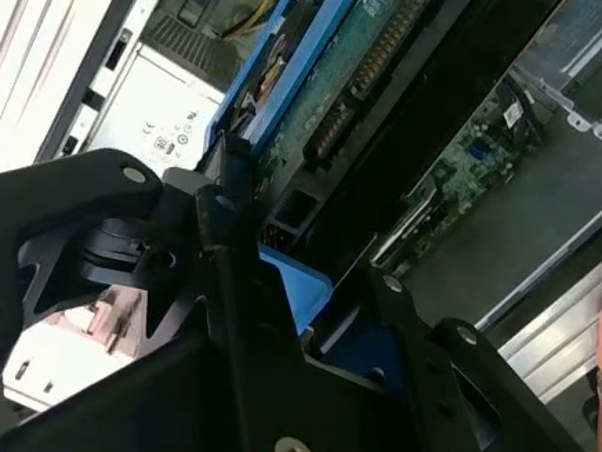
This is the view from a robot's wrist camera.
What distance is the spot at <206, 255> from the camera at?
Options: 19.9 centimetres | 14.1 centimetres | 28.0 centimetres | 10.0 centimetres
10.0 centimetres

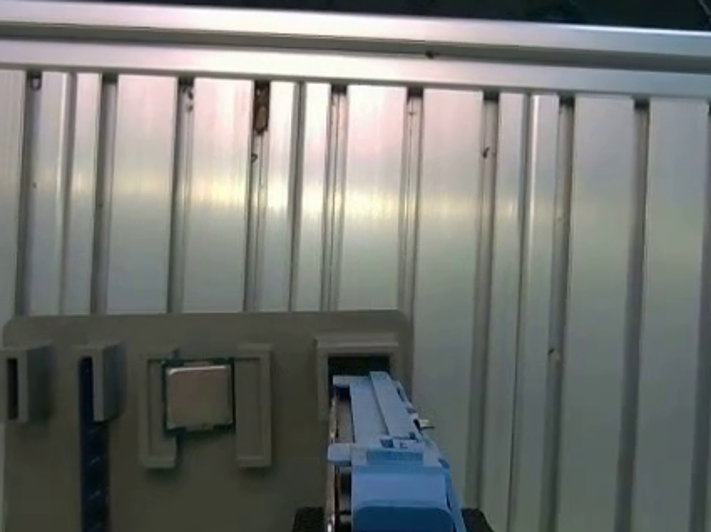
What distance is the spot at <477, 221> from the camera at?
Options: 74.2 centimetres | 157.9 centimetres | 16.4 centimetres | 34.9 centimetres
34.9 centimetres

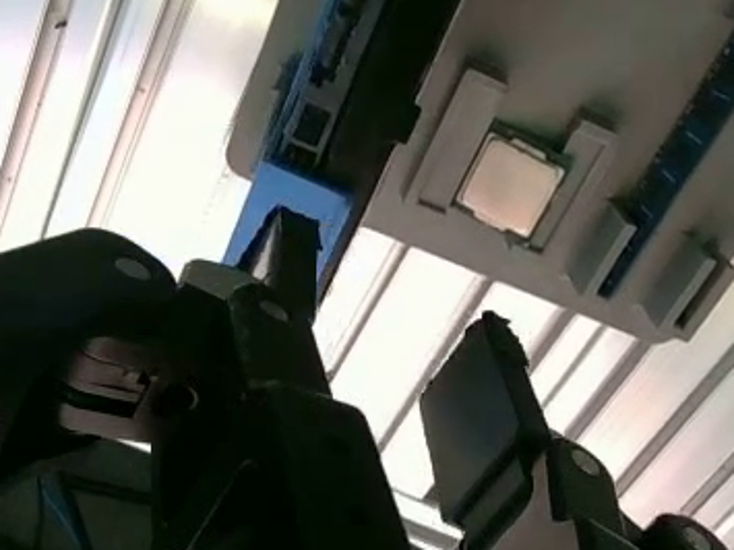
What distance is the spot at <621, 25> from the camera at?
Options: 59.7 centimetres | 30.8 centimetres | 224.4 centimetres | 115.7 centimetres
30.8 centimetres

